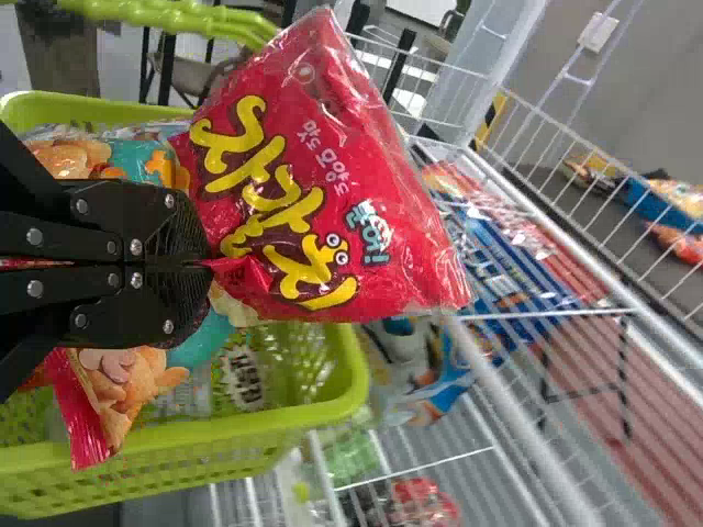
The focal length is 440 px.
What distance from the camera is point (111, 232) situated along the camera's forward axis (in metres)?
0.12

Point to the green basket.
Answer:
[307,408]

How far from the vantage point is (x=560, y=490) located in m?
0.23

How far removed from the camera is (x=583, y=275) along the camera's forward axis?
1.566 feet

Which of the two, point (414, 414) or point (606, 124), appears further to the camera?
point (606, 124)

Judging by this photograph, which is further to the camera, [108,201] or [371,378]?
[371,378]

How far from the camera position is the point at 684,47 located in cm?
140.2

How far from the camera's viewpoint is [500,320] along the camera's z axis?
444 mm

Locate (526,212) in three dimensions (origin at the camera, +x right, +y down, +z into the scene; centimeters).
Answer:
(21.6, -6.2, 54.8)

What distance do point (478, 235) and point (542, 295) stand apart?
0.324 ft

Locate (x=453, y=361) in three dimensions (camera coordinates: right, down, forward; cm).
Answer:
(10.8, 11.3, 48.3)

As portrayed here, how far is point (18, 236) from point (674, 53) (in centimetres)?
187.7

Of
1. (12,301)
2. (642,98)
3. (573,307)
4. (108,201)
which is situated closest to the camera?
(12,301)

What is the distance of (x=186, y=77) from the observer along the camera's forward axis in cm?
194.1

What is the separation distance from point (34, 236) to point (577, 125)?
1.94 meters

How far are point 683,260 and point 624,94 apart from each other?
717mm

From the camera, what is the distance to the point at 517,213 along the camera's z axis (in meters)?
0.53

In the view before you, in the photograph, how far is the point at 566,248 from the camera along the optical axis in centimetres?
49.6
